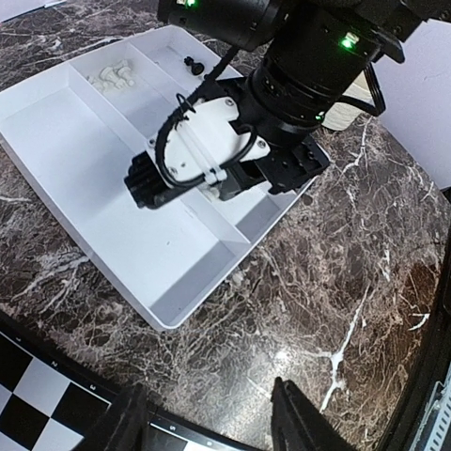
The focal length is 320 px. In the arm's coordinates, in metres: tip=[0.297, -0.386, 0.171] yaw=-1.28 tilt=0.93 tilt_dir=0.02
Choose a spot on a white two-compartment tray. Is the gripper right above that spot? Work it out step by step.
White two-compartment tray: pixel (71, 136)
Spot straight below the gripper: (141, 384)
Error right in the picture: about -0.087 m
Error up in the picture: about 0.216 m
Picture right, in the arm's axes = (cos(yaw), sin(yaw)) = (cos(-1.28), sin(-1.28)) = (0.287, -0.958)
Picture up, in the arm's axes = (-sin(yaw), cos(yaw)) = (0.958, 0.287)
Move = error right * picture right + error up * picture up = -0.087 * (0.287, -0.958) + 0.216 * (0.958, 0.287) = (0.182, 0.145) m
Goal = tip + move = (0.297, -0.386) + (0.182, 0.145) = (0.479, -0.241) m
Length of the move = sqrt(0.182^2 + 0.145^2) = 0.233 m
Lined up (within 0.02 m)? 0.233 >= 0.02, so no
